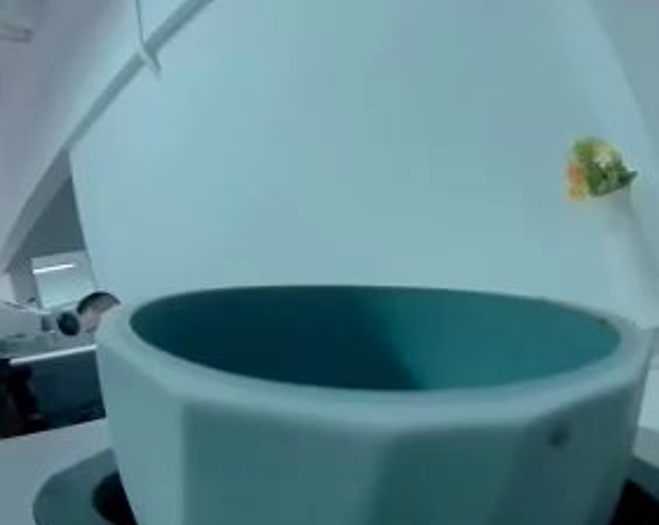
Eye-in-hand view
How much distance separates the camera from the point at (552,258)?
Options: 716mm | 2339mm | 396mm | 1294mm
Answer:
716mm
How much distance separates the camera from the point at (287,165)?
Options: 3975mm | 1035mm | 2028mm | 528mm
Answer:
1035mm
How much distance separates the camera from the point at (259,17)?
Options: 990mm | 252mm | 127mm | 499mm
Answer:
990mm
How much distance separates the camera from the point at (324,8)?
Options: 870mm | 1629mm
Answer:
870mm
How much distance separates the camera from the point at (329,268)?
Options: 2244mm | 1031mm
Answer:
1031mm
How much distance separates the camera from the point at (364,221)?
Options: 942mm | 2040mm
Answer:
942mm
